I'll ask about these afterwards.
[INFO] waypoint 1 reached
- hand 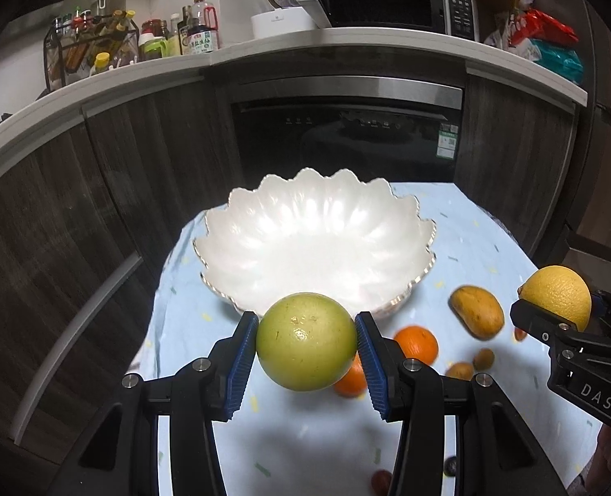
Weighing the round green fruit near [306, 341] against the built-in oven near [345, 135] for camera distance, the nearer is the round green fruit.
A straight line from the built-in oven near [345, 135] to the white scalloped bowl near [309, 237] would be 0.33 metres long.
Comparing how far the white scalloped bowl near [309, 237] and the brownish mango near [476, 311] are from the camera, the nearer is the brownish mango.
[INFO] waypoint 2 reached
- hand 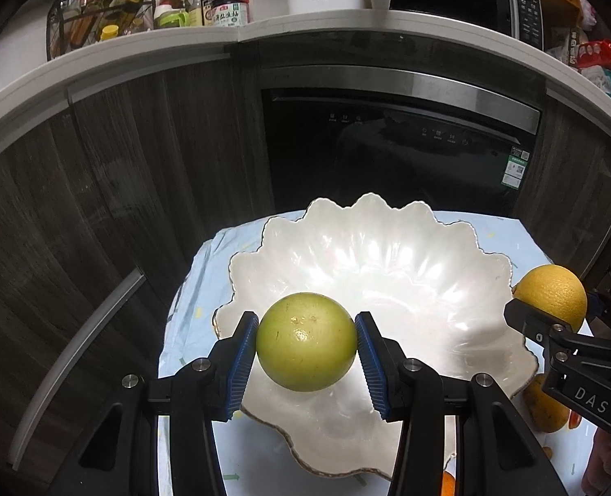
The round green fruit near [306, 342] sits 0.09 metres from the camera.
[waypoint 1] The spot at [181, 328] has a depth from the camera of 0.25 metres.
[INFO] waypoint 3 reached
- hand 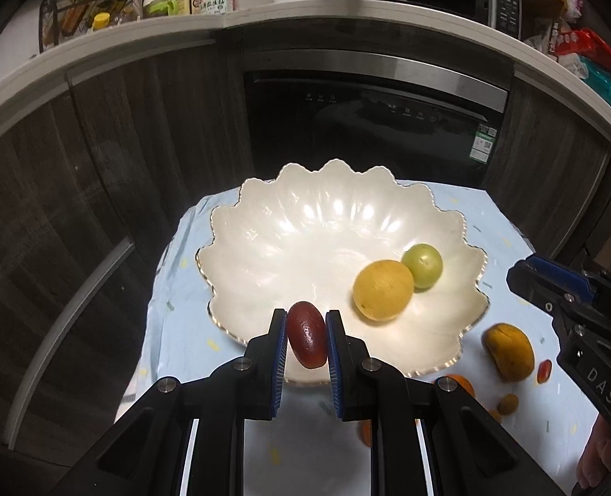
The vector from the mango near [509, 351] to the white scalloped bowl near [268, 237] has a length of 0.30 metres.
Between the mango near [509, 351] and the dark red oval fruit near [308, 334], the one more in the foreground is the dark red oval fruit.
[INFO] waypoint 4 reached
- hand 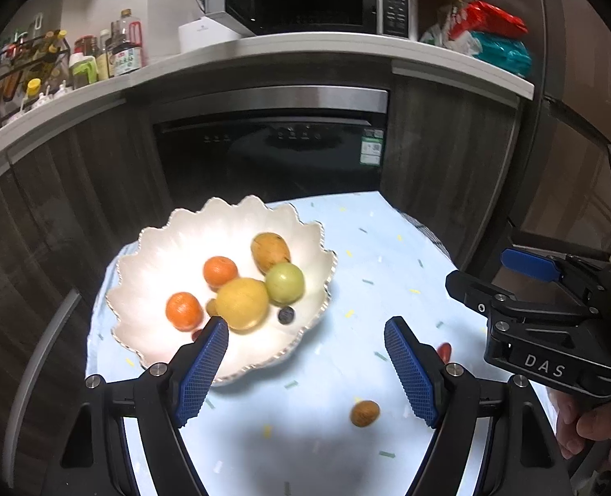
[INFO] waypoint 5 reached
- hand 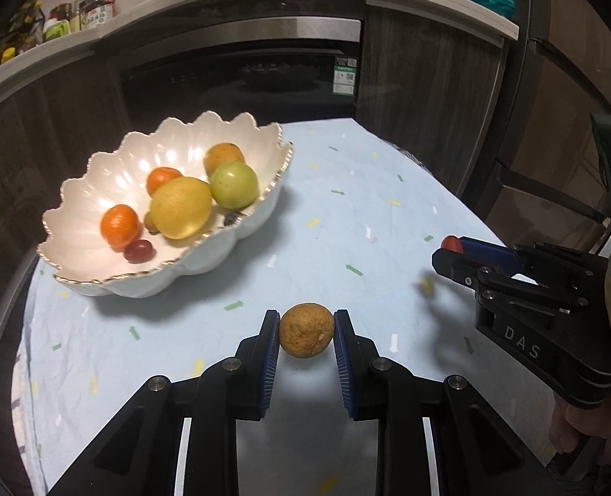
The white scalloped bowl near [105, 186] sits 0.24 metres from the camera.
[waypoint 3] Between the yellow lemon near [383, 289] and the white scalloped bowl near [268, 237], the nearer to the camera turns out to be the yellow lemon.
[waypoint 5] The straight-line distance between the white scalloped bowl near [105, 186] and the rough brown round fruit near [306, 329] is 0.31 metres.
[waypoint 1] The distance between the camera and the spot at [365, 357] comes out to 0.09 metres.
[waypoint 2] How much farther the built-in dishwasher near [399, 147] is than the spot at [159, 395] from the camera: 0.39 metres.
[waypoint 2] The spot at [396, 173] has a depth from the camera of 0.48 metres.
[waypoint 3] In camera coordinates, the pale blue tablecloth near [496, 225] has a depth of 0.34 metres.
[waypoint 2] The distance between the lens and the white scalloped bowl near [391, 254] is 0.28 metres.
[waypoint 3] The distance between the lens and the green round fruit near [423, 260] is 0.23 metres.
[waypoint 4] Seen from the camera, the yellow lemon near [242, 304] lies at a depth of 0.25 metres.
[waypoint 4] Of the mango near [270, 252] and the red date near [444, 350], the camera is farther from the mango.
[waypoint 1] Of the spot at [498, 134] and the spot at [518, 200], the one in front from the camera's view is the spot at [498, 134].
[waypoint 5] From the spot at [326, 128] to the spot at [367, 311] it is 0.34 metres.
